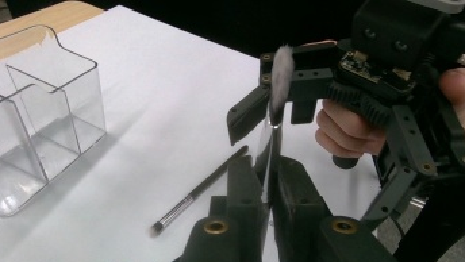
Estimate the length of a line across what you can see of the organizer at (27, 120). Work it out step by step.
True size ≈ 14.7 cm
Opposite edges: (27, 29), (27, 200)
Size in pixels = 200 - 29 = 171 px
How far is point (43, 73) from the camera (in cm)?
27.8
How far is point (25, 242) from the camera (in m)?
0.230
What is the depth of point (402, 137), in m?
0.166
